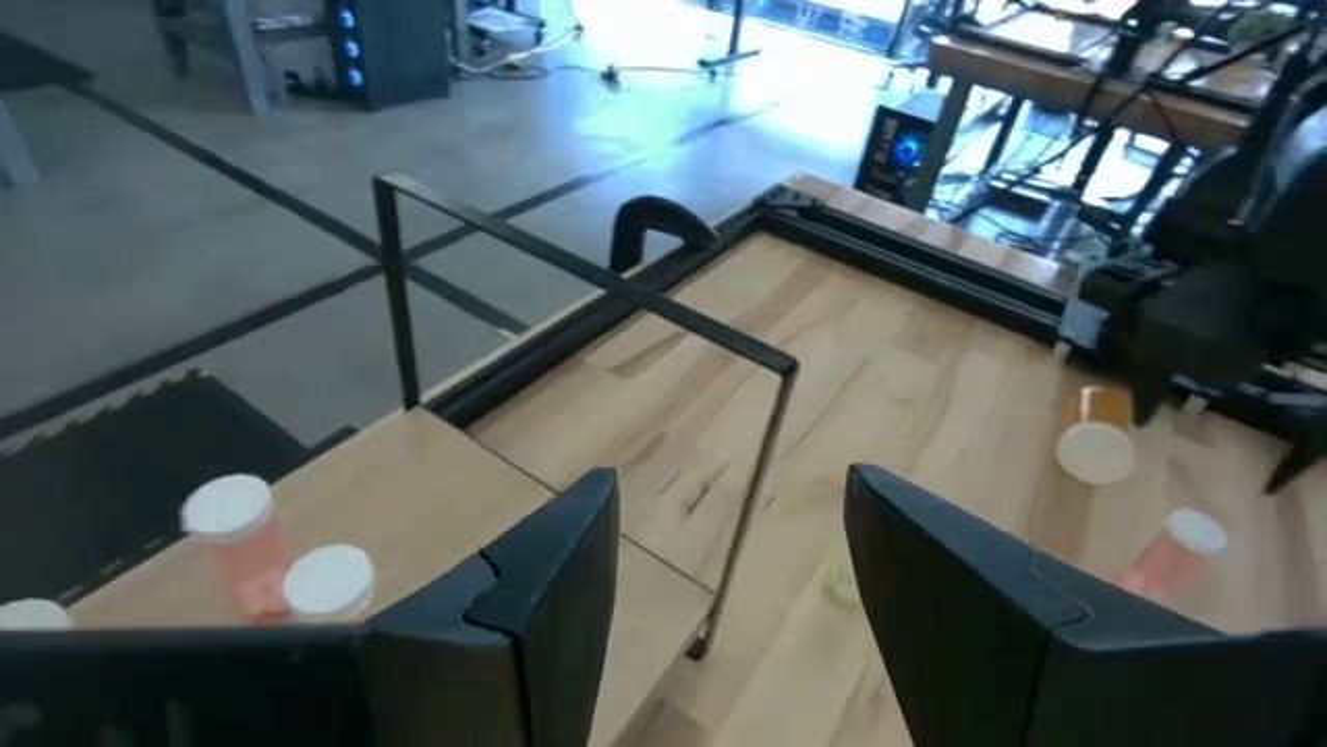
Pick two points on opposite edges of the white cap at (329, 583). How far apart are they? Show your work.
Actual size ≈ 2.8 cm
Endpoints: (285, 583), (374, 583)
Apparent size = 374 - 285 = 89 px
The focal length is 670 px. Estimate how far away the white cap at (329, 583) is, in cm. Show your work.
Depth = focal length · actual size / apparent size = 670 · 2.8 / 89 = 21.1 cm
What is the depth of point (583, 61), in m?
3.97
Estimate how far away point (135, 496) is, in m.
1.32
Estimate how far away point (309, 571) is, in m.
0.22
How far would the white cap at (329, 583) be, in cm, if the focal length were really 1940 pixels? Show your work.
Depth = focal length · actual size / apparent size = 1940 · 2.8 / 89 = 61.0 cm
